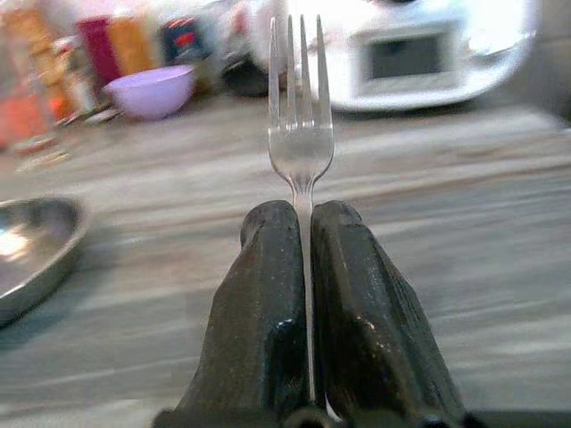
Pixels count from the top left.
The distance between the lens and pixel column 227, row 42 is 65.0 cm.
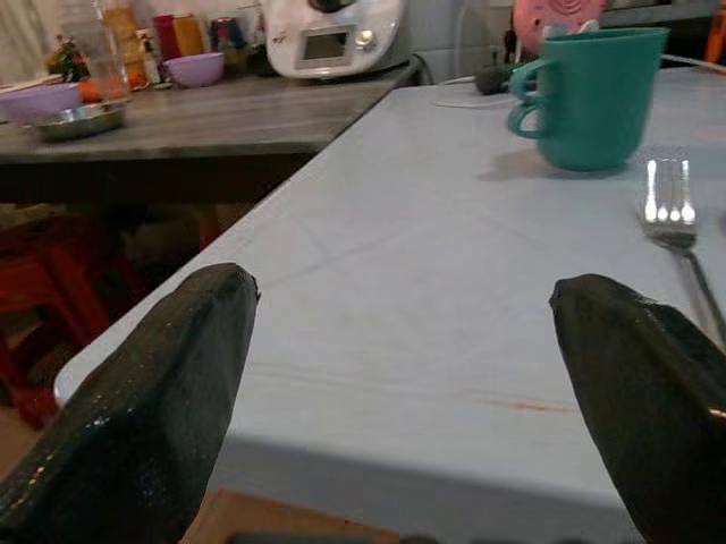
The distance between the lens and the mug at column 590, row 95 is 30.1 cm.
